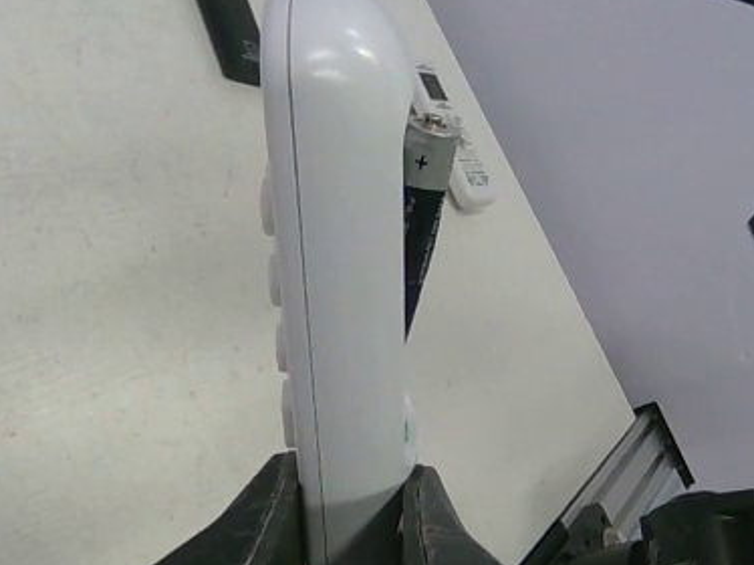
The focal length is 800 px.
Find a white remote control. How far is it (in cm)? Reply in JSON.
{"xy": [335, 61], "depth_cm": 9.5}
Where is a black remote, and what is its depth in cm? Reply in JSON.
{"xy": [236, 47], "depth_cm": 48.2}
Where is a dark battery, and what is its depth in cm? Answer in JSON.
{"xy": [430, 132], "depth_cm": 12.0}
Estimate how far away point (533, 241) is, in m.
0.733
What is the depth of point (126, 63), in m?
0.425
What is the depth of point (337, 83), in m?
0.096
